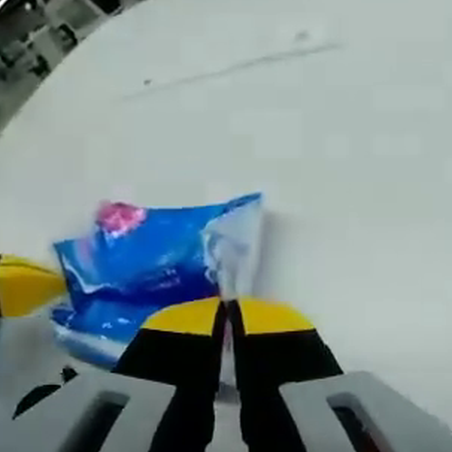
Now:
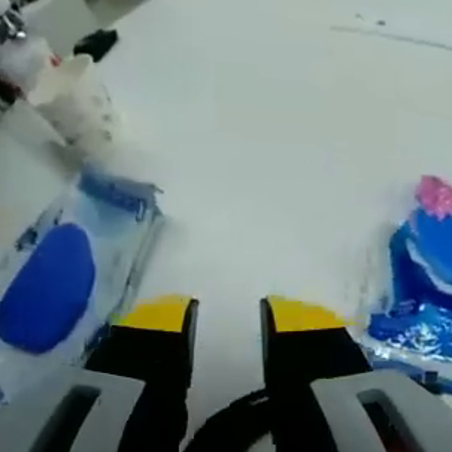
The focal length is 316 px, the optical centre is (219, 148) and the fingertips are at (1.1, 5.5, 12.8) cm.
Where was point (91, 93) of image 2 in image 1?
out of view
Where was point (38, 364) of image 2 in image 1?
out of view
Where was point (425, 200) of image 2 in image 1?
[106, 223]
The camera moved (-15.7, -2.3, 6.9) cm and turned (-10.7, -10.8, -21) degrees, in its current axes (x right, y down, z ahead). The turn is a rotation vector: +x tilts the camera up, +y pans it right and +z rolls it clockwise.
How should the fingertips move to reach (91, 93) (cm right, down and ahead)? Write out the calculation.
Same point in image 1: out of view, so can't triangulate
Estimated depth ≈ 24.1 cm
Right of the camera ≈ -10.5 cm
Down from the camera ≈ -4.5 cm
From the fingertips = (right, down, depth) - fingertips = (-10.5, -4.5, 24.1) - (1.1, 5.5, 12.8) = (-11.6, -10.0, 11.3) cm
Between the fingers? no
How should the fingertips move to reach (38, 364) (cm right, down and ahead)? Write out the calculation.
Same point in image 1: out of view, so can't triangulate
Estimated depth ≈ 14.3 cm
Right of the camera ≈ -11.7 cm
Down from the camera ≈ 14.0 cm
From the fingertips = (right, down, depth) - fingertips = (-11.7, 14.0, 14.3) - (1.1, 5.5, 12.8) = (-12.8, 8.5, 1.5) cm
Between the fingers? no
